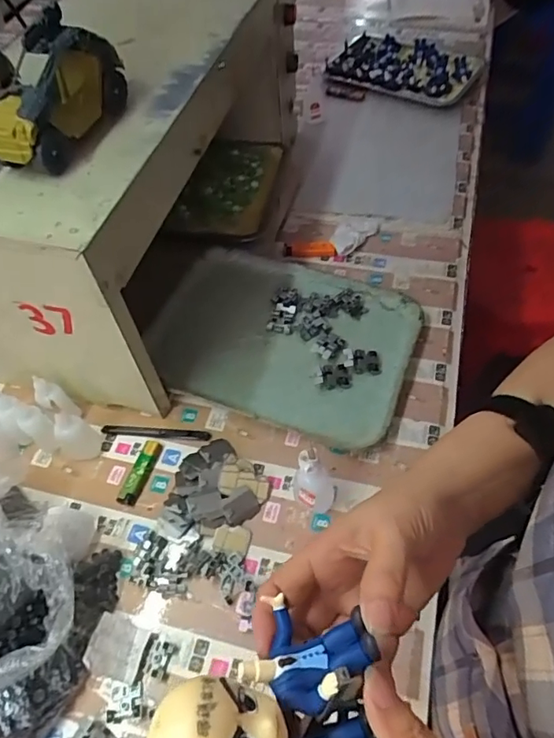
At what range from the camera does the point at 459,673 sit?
0.42 m

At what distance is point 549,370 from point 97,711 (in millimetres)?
478

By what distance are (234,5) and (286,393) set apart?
51.5 cm

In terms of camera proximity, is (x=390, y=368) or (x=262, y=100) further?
(x=262, y=100)

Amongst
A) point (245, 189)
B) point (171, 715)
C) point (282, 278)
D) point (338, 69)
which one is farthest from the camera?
point (338, 69)

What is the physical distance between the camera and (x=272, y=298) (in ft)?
2.37

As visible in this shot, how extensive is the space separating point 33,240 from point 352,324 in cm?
40.8

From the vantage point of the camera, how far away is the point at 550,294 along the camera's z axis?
1.05 metres

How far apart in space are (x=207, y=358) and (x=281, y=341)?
0.328ft

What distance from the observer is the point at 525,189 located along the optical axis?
6.728 ft

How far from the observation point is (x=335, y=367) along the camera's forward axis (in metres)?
0.66

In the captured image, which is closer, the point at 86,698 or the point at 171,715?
the point at 171,715

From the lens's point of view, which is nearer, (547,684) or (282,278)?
(547,684)

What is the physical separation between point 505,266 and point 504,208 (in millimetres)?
1141

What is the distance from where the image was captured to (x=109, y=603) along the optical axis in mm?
524

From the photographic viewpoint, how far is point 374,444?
0.59m

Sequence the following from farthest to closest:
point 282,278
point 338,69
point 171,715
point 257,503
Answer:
point 338,69 → point 282,278 → point 257,503 → point 171,715

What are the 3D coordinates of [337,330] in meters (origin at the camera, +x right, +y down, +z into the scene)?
(0.080, -0.051, 0.699)

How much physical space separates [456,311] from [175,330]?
386 mm

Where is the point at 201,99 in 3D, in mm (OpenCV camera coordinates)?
(-84, -300, 583)

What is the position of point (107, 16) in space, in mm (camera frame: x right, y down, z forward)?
(-276, -572, 852)

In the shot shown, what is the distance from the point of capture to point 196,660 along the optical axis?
1.618 feet

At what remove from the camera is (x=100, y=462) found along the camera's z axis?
2.053ft
